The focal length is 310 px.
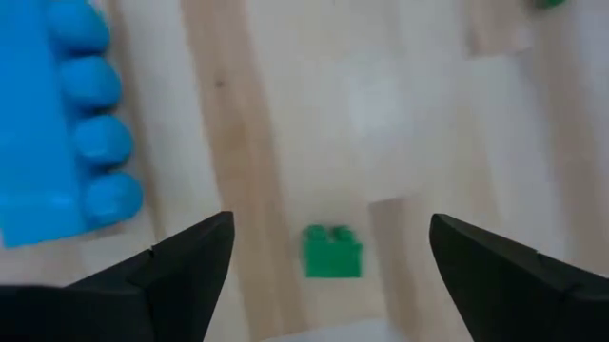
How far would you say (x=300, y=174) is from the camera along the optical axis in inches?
7.78

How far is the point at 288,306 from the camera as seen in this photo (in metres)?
0.198

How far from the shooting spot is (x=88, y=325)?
4.5cm

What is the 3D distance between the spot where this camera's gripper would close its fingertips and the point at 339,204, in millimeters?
92

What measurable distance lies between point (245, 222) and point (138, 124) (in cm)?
8.9

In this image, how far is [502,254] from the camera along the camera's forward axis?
0.073 metres

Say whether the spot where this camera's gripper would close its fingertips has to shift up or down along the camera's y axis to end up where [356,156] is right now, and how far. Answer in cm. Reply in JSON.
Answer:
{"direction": "up", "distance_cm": 2.9}

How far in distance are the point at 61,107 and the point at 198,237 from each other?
0.129 metres

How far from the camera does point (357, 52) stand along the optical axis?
200mm

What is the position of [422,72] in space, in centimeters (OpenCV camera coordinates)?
(7.9, -6.7, 20.5)

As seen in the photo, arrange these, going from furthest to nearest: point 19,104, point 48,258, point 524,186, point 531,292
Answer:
point 524,186, point 48,258, point 19,104, point 531,292

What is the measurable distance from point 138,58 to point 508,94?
244 mm

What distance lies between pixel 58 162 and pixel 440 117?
0.735ft

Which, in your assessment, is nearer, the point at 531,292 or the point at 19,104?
the point at 531,292

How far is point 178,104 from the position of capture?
19.0cm

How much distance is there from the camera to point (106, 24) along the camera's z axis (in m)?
0.179

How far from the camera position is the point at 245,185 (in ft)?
0.638

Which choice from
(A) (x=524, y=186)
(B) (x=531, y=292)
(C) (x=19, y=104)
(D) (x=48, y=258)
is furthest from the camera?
(A) (x=524, y=186)

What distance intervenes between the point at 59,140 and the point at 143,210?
5.8 centimetres

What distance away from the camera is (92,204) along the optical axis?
0.526ft

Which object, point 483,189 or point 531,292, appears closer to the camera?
point 531,292

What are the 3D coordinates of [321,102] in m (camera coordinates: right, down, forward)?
(0.011, -0.045, 0.199)

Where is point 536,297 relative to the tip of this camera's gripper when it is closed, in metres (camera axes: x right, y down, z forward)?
(0.038, 0.008, -0.046)

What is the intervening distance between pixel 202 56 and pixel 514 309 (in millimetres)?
195

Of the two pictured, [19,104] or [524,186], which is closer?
[19,104]

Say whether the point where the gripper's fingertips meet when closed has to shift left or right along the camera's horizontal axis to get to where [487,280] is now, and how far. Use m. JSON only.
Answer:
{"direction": "right", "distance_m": 0.036}

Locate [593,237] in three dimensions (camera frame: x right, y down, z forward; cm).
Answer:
(20.6, 4.6, 21.8)
